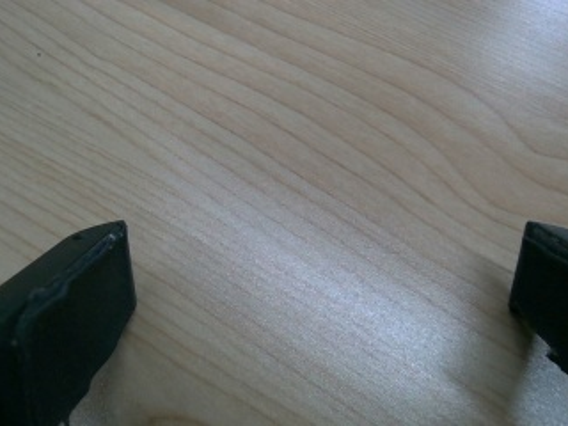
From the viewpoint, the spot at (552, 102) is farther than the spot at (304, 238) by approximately 20mm.
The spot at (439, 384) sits 89mm from the camera.
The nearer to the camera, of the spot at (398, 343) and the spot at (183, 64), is the spot at (398, 343).
